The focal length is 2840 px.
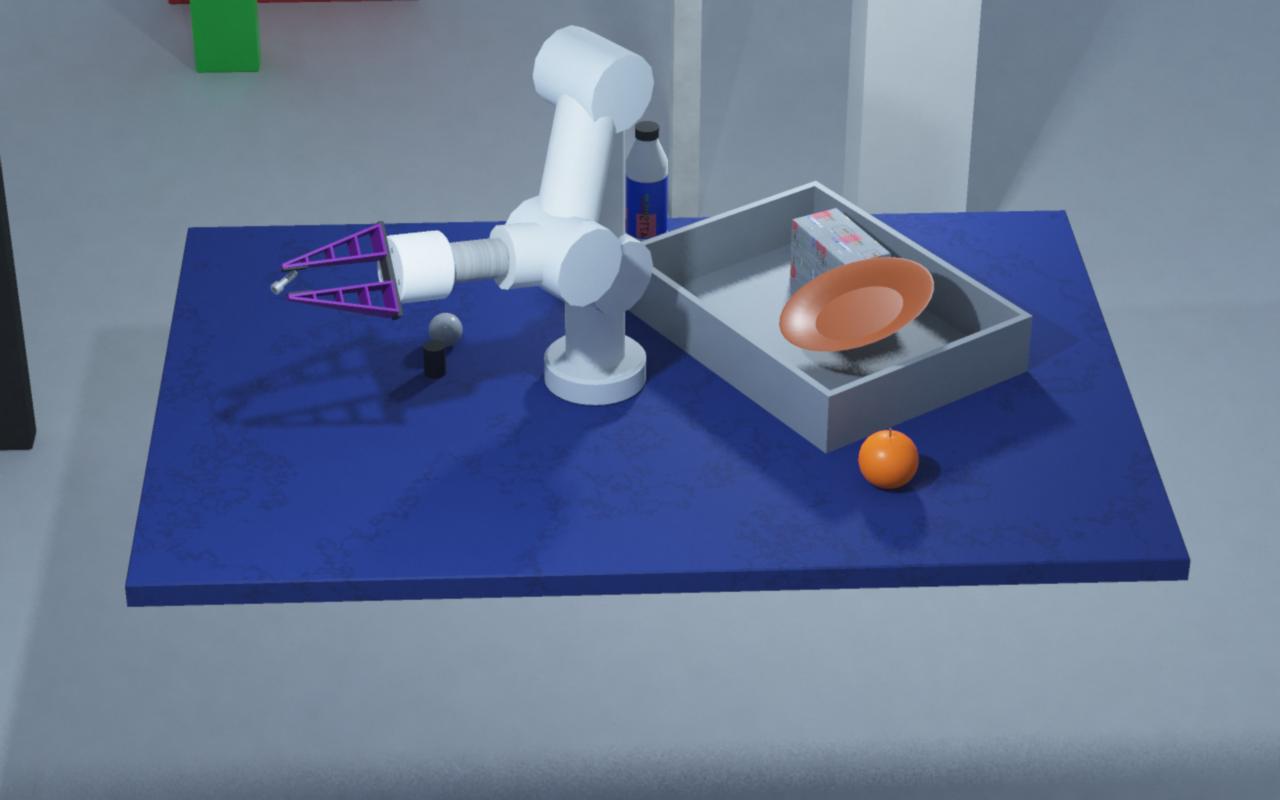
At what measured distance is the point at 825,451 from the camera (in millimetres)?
3165

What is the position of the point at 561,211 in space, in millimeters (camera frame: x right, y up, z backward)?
(-83, 200, -3021)

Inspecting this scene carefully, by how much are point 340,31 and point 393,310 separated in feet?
9.189

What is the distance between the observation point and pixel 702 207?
5034 mm

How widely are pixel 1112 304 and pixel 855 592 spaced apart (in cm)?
94.2

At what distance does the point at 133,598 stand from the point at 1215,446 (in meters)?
2.020

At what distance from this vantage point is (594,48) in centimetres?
304.7

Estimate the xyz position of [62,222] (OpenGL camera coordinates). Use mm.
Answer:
(-1011, 311, -4979)

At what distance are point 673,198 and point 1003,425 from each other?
5.948 feet

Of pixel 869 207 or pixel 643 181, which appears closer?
pixel 643 181

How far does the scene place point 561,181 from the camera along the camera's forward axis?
302.9 centimetres

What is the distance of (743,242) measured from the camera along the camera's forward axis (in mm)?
3506

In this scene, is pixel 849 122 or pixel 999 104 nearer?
pixel 849 122

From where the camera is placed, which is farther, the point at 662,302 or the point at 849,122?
the point at 849,122

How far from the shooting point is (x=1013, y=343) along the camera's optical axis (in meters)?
3.274

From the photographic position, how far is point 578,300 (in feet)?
9.928

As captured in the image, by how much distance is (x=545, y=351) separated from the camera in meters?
3.345

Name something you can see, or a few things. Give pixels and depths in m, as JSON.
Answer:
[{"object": "plate", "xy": [856, 304], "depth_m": 3.299}, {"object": "ball", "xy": [445, 329], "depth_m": 3.327}]
